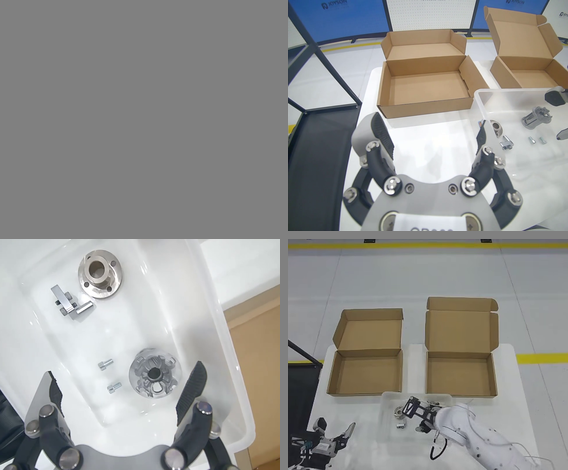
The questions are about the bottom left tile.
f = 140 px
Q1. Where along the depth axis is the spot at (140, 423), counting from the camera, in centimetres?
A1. 24 centimetres

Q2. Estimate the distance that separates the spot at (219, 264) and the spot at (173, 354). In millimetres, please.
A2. 133 millimetres

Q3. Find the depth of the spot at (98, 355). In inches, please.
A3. 8 inches

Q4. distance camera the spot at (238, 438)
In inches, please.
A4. 6 inches

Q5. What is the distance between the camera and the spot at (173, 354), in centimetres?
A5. 21 centimetres

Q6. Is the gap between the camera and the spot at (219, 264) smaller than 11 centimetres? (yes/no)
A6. no

